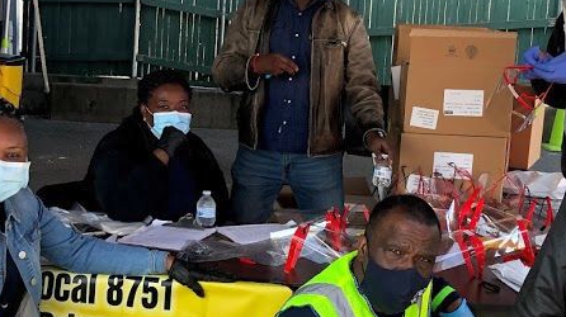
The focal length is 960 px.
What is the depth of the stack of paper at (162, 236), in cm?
328.7
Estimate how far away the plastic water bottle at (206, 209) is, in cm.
370.3
